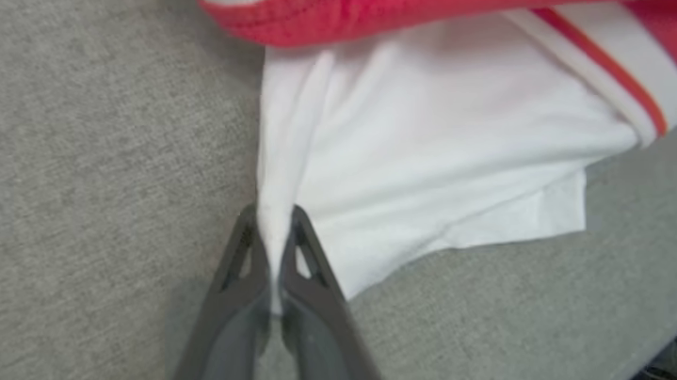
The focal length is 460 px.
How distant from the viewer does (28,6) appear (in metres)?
0.101

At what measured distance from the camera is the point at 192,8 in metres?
0.115

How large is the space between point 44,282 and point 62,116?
38 mm

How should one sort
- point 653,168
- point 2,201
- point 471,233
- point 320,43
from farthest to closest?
point 653,168 → point 471,233 → point 320,43 → point 2,201

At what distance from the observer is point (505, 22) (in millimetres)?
132

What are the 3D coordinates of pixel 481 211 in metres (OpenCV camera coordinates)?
(0.040, 0.006, 0.136)

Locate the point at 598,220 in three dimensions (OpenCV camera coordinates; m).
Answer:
(0.081, 0.010, 0.156)

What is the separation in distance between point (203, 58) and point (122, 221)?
0.149 ft

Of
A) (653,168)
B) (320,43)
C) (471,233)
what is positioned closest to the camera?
(320,43)

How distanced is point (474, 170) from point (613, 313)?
0.235 feet

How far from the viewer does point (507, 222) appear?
14.2 centimetres

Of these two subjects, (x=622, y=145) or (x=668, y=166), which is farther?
(x=668, y=166)

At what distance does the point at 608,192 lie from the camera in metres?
0.159

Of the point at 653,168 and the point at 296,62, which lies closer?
the point at 296,62

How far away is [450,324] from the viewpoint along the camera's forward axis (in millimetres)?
133

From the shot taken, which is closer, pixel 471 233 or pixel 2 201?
pixel 2 201

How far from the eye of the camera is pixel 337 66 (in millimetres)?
118

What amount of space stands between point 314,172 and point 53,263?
62mm

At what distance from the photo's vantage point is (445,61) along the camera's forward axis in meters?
0.128

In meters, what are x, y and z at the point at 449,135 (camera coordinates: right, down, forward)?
(0.029, -0.014, 0.127)

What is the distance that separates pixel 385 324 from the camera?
0.413 feet

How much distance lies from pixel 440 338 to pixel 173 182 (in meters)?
0.081

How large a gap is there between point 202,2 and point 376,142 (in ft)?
0.179
